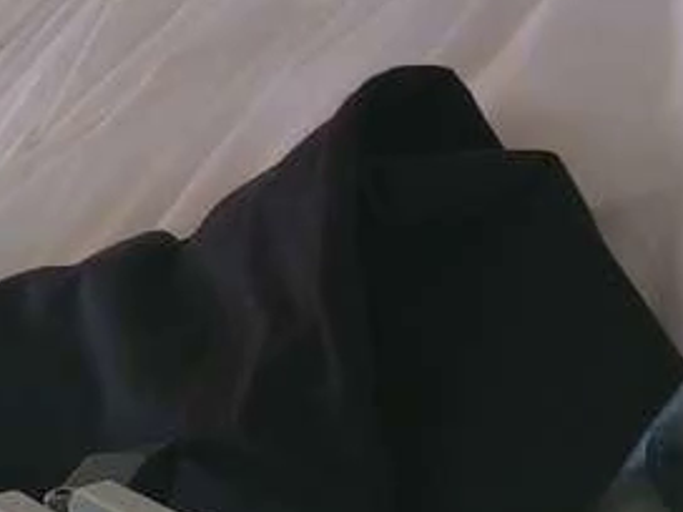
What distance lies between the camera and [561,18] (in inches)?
11.78

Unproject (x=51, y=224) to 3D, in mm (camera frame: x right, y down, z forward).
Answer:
(-128, -14, 437)

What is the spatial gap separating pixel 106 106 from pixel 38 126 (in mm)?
79

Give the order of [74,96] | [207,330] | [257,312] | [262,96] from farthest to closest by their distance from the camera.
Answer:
[74,96]
[262,96]
[207,330]
[257,312]

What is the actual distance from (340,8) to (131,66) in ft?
0.525

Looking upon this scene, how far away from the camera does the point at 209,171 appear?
1.247 feet

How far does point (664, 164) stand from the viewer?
220 mm

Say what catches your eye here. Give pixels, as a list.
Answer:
- black cloth [209, 380]

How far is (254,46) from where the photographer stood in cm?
45.3

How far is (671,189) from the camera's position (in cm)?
21.3

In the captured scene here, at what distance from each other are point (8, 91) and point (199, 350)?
1.597 feet

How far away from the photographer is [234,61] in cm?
45.4

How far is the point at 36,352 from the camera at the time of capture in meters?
0.304

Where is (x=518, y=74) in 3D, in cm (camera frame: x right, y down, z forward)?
(5.3, -5.4, 29.1)

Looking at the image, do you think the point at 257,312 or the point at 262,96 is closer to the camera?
the point at 257,312

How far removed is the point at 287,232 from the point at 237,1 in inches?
11.89

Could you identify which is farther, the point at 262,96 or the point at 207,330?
the point at 262,96

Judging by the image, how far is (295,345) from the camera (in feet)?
0.697
